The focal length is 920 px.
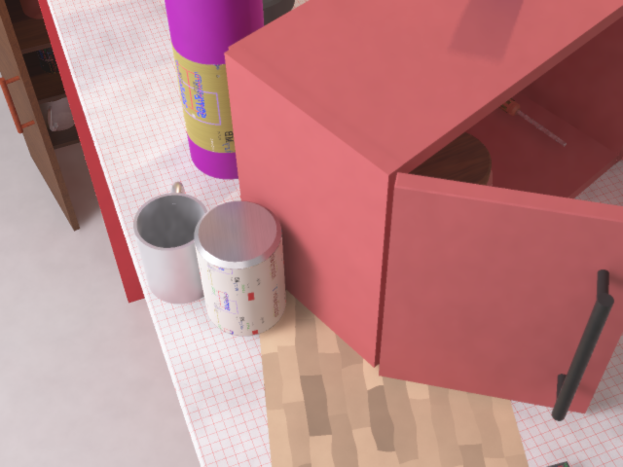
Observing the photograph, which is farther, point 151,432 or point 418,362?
point 151,432

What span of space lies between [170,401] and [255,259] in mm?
1023

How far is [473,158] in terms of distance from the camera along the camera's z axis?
31.68 inches

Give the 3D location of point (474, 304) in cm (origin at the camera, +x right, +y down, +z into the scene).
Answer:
(12.3, 5.3, 69.1)

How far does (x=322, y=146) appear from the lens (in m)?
0.662

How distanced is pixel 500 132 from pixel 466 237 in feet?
1.211

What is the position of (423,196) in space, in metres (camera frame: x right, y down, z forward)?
(0.075, -0.025, 0.611)

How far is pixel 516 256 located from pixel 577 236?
47 millimetres

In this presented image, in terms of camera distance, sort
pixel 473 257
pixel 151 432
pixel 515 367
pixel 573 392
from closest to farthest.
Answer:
pixel 473 257
pixel 573 392
pixel 515 367
pixel 151 432

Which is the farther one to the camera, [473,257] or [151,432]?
[151,432]

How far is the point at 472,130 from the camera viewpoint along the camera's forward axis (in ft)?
3.203

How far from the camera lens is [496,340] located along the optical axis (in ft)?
2.366

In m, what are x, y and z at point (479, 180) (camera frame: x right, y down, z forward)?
(0.144, -0.046, 0.788)

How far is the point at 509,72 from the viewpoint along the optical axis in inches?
26.74

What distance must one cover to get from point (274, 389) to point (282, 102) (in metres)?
0.265

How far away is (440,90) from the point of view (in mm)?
668

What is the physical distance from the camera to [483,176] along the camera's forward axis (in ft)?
2.594

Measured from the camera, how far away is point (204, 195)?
0.943m

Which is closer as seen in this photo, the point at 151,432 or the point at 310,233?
the point at 310,233

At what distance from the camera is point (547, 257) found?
2.071 ft

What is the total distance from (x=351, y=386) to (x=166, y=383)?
993 mm

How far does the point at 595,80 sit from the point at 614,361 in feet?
0.945

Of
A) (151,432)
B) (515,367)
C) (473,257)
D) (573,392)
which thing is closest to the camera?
(473,257)
